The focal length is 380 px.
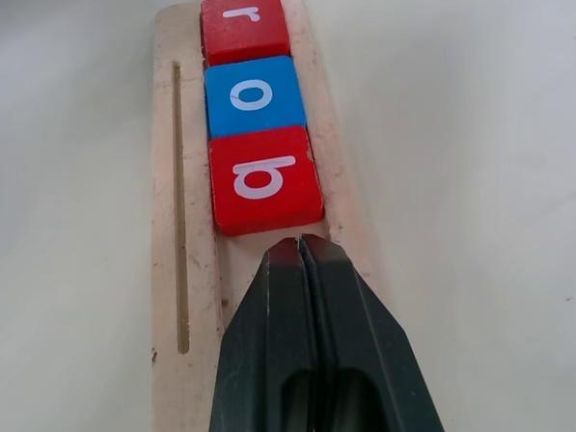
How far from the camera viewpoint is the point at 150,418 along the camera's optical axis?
0.094 meters

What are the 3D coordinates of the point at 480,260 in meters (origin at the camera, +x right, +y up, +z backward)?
(0.056, -0.013, -0.112)

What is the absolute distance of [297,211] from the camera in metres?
0.104

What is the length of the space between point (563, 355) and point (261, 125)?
104mm

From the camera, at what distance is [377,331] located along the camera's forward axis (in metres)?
0.064

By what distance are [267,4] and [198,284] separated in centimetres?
10.7

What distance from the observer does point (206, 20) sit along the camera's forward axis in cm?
13.9

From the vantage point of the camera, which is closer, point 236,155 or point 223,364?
point 223,364

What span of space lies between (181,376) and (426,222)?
8.2cm

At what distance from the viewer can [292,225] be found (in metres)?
0.107

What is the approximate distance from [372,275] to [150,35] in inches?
5.36

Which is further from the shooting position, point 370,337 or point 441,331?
point 441,331

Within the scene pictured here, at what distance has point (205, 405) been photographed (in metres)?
0.086

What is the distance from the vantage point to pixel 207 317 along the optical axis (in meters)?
0.096

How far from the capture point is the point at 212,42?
0.133 meters

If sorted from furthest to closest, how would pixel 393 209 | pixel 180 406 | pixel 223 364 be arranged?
pixel 393 209
pixel 180 406
pixel 223 364

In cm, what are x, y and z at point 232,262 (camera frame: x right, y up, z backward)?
(-1.6, -1.3, -10.6)

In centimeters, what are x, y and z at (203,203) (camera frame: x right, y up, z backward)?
(-2.5, 0.4, -11.2)

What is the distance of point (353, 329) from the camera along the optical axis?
0.202 ft

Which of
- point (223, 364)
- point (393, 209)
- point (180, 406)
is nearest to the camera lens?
point (223, 364)

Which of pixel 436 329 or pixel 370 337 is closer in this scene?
pixel 370 337

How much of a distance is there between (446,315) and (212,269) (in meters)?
0.065

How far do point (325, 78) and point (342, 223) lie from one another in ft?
0.190
